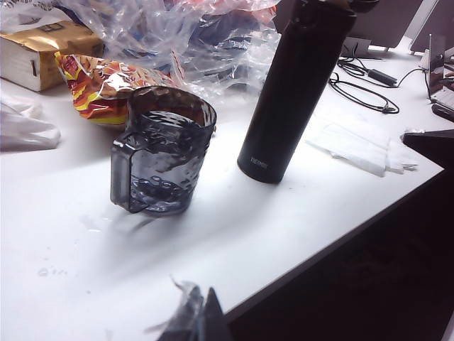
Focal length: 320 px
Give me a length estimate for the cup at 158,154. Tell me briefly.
The estimate for the length of the cup at 158,154 is 11.9 cm.
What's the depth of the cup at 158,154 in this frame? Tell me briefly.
The camera is separated from the cup at 158,154 by 26.0 cm.
